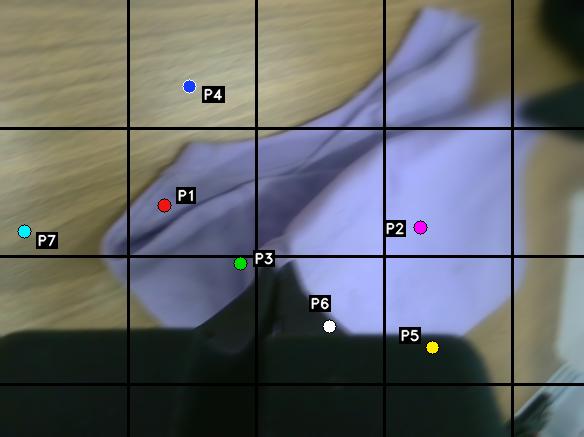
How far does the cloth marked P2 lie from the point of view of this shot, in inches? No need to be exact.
10 inches
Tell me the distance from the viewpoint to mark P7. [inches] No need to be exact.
6 inches
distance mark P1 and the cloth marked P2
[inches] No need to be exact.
7 inches
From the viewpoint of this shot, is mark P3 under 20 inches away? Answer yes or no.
yes
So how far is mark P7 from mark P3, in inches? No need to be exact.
4 inches
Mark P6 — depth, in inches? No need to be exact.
3 inches
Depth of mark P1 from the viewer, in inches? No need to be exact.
7 inches
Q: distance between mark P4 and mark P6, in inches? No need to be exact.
5 inches
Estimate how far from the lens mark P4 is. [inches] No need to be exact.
7 inches
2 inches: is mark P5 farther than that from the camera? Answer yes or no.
no
